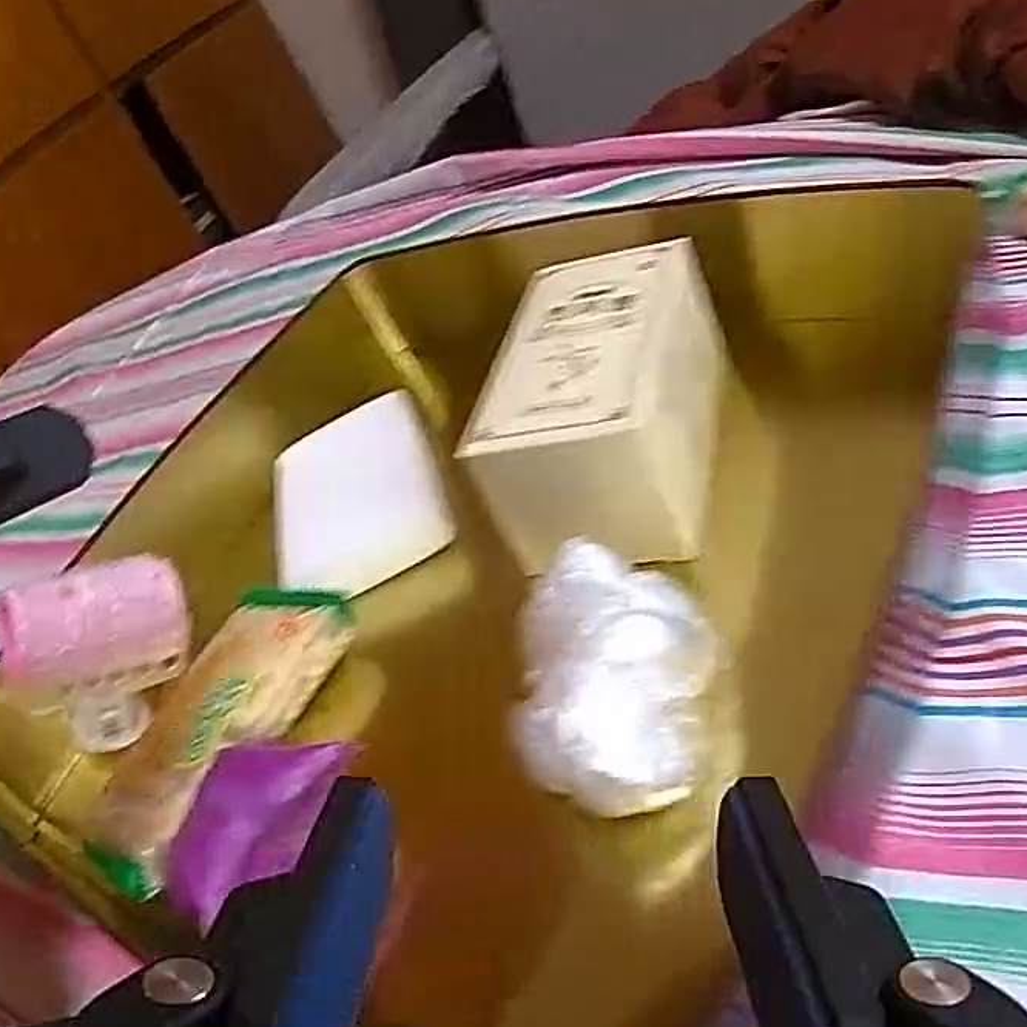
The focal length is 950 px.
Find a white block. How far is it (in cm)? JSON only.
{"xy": [360, 497], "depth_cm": 32.3}
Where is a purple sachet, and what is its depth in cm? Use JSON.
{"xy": [252, 821], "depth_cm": 20.4}
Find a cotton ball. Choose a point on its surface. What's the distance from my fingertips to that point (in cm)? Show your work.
Where the fingertips would meet: at (561, 807), depth ≈ 12.9 cm
Cotton ball: at (614, 682), depth ≈ 19.8 cm
Forward = object depth - fingertip depth = 19.8 - 12.9 = 6.9 cm
Right of the fingertips ≈ 1.2 cm
Down from the fingertips ≈ -0.8 cm
Total distance = sqrt(forward^2 + right^2 + down^2) = sqrt(6.9^2 + 1.2^2 + (-0.8)^2) = 7.0 cm
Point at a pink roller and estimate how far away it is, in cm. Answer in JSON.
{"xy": [101, 612], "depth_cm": 28.7}
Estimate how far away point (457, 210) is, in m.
0.535
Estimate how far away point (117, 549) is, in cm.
32.4
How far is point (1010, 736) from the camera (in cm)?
18.5
